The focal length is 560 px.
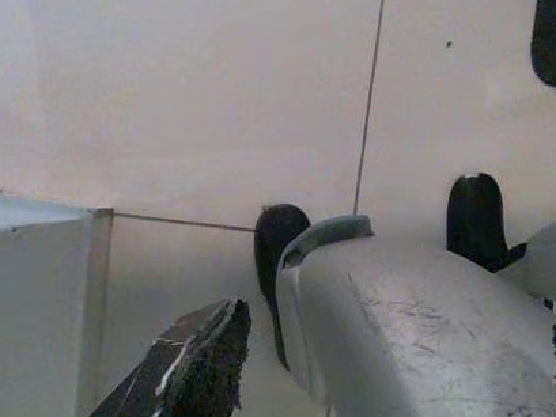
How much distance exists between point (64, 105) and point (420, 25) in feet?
1.35

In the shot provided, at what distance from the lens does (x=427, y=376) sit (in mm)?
139

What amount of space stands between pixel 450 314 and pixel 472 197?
506mm

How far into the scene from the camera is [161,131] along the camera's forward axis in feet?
2.05

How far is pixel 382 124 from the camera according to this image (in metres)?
0.65

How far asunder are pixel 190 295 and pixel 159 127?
192 millimetres

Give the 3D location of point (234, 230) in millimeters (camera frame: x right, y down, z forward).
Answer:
(-49, 25, 644)

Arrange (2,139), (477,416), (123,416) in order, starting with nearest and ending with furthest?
(123,416)
(477,416)
(2,139)

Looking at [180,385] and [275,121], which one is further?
[275,121]

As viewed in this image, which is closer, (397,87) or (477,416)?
(477,416)

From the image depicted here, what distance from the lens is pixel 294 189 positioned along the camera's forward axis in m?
0.64

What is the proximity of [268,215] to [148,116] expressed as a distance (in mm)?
170

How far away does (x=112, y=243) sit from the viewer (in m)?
0.62

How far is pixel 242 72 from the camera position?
62.8 cm

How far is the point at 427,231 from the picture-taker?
65.7 cm

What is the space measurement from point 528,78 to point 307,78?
271mm

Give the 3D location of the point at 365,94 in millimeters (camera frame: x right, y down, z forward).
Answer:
(102, -132, 645)

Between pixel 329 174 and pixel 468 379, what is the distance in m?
0.51

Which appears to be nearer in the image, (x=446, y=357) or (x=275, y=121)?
(x=446, y=357)

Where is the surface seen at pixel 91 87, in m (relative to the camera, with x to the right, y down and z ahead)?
(-0.199, -0.130, 0.616)

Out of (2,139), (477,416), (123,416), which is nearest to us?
(123,416)

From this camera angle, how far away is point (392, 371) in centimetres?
14.7

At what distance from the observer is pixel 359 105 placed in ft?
2.11
